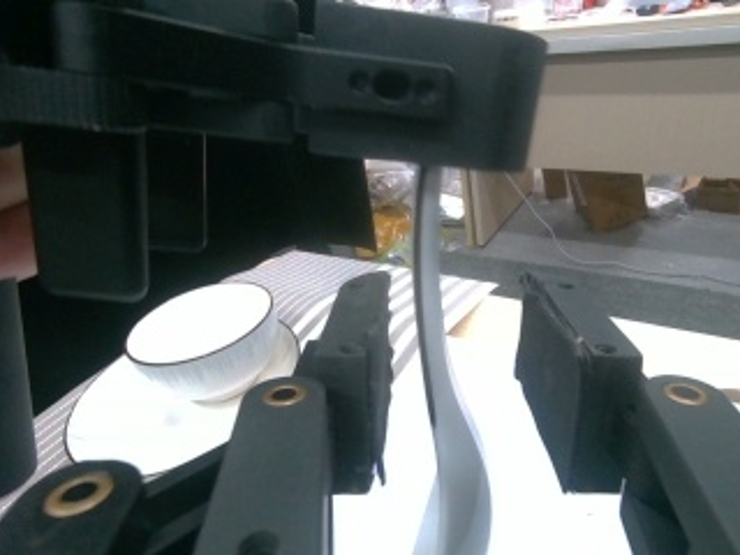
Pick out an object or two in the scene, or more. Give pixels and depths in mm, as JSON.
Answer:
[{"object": "handle", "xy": [438, 382], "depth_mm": 83}]

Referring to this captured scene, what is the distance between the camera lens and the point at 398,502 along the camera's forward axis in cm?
31.5

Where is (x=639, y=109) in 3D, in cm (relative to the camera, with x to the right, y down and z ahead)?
(76.6, -47.7, 136.3)

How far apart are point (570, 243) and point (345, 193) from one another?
85.8 cm

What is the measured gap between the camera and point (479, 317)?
1.599 feet

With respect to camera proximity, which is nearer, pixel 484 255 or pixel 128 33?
pixel 128 33

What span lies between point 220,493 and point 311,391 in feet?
0.079

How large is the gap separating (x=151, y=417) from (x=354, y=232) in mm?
1278

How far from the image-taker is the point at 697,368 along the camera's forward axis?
0.376 m

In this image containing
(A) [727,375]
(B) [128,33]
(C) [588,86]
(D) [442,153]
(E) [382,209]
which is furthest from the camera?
(E) [382,209]

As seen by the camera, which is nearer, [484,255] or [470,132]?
[470,132]

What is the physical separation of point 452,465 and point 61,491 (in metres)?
0.055

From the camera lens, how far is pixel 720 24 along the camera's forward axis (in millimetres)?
1135

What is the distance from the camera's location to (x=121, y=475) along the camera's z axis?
0.073 meters

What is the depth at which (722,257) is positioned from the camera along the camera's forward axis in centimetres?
155.7

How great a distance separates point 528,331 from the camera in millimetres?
117

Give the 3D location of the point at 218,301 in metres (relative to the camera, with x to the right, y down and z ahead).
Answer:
(-0.134, 0.022, 0.460)

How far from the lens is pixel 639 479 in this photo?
8.4 centimetres
